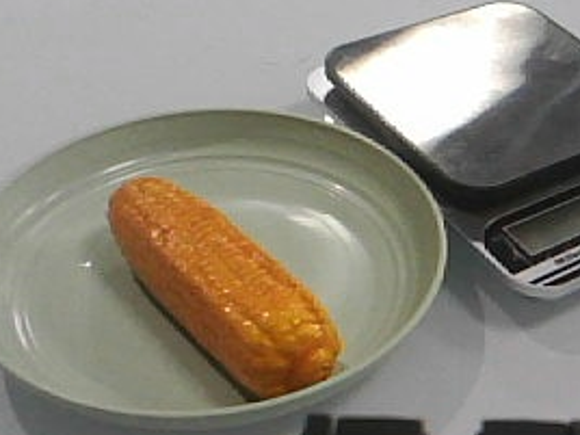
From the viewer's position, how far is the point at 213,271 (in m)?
0.411

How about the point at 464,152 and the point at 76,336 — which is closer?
the point at 76,336

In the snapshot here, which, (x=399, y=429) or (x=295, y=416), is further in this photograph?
(x=295, y=416)

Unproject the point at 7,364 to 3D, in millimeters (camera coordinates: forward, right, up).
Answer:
(399, -99, -53)

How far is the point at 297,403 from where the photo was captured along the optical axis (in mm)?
385

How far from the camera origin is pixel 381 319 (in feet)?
1.432

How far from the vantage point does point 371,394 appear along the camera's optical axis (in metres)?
0.421

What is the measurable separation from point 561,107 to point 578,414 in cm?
16.8

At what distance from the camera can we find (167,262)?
16.63 inches

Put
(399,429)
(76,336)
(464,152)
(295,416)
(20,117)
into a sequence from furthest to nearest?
(20,117) > (464,152) > (76,336) > (295,416) > (399,429)

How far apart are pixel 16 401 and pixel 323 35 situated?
312 millimetres

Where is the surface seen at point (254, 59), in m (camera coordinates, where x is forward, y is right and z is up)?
(0.628, -0.020, 0.091)

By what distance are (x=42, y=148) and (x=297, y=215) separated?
5.78 inches

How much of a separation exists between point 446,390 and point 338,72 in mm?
186

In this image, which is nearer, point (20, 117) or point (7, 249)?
point (7, 249)

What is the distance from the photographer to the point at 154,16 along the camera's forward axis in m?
0.673

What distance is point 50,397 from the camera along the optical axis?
15.32 inches

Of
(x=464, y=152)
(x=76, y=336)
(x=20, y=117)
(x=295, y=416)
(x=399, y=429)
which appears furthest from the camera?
(x=20, y=117)

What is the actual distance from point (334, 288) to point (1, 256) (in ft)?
0.449

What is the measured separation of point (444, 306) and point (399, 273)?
2.6cm

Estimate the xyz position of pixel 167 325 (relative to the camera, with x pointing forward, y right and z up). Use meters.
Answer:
(0.444, -0.049, -0.044)

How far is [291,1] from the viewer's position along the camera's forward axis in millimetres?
685

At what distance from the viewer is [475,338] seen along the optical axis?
1.453ft
